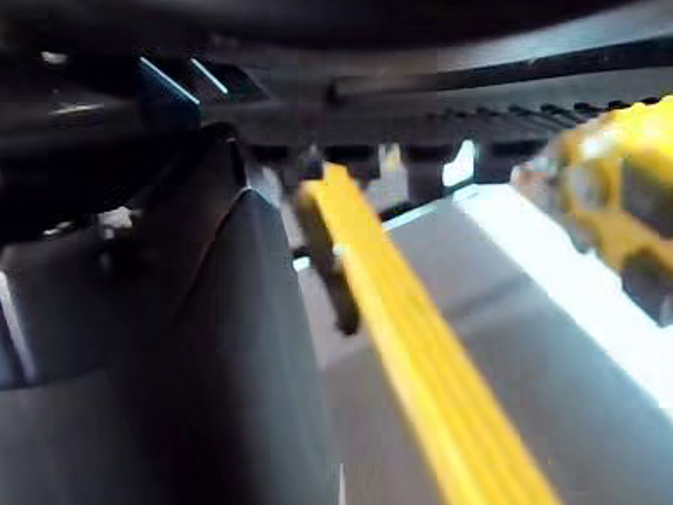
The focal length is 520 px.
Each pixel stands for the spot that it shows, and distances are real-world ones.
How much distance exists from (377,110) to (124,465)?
53mm

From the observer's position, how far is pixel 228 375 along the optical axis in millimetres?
68

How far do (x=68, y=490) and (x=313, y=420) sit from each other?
0.042m

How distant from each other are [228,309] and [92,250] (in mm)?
20

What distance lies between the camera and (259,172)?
0.263ft

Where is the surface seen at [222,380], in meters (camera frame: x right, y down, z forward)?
(-0.014, 0.016, 0.067)

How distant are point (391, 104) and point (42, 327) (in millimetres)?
49

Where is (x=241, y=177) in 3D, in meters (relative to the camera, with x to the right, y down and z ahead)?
(-0.013, -0.010, 0.072)

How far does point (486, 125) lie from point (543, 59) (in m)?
0.018

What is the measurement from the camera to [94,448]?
5.7 cm

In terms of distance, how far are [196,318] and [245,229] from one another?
1.5 cm

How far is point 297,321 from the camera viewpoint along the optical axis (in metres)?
0.093

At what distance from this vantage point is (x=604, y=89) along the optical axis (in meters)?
0.069

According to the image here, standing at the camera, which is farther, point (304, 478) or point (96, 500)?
point (304, 478)

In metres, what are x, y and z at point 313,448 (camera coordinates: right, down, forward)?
(-0.004, 0.033, 0.090)

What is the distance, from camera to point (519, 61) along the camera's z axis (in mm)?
60

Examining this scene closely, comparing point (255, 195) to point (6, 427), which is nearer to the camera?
point (6, 427)

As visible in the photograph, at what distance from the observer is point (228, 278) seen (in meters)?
0.067

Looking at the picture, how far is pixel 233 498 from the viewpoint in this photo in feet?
0.229

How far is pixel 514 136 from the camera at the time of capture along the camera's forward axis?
0.083 meters
